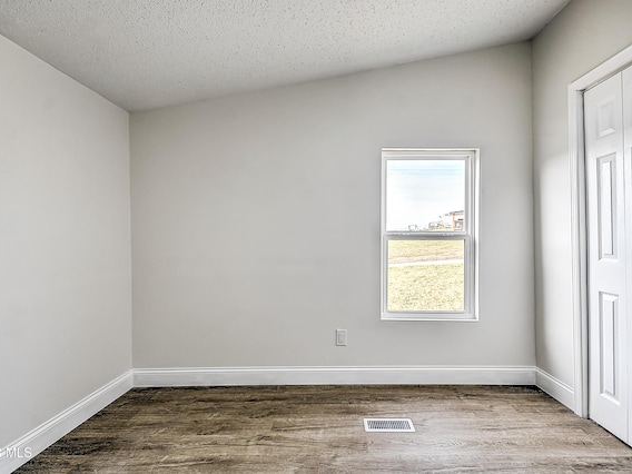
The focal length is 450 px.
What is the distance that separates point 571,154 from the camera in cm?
300

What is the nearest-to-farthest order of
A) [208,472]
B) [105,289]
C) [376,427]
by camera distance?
1. [208,472]
2. [376,427]
3. [105,289]

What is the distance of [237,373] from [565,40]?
11.2 feet

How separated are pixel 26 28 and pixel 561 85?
3.25 metres

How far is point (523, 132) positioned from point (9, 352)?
3698 millimetres

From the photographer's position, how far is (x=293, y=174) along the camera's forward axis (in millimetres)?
3633

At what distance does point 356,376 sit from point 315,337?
449 mm

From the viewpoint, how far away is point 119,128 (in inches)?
138

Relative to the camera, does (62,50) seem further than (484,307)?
No

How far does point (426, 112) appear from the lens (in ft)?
11.8

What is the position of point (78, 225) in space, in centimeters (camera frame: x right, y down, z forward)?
(-152, -7, 295)

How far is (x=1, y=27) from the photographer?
2.23 metres

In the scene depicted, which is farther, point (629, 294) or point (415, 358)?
point (415, 358)

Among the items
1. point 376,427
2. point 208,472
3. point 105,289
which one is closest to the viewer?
point 208,472

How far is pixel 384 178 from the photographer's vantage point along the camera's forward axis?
3.65m

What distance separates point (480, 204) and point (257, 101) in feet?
6.41

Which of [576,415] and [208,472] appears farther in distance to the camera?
[576,415]

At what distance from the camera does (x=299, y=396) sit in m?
3.35

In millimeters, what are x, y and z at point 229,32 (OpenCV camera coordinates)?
(-496, -1178, 2633)

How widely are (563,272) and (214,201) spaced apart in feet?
8.71

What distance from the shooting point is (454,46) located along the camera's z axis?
340 cm

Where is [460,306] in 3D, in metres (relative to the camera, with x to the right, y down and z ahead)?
(1.18, 0.57, 3.66)

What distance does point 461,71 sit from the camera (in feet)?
11.8
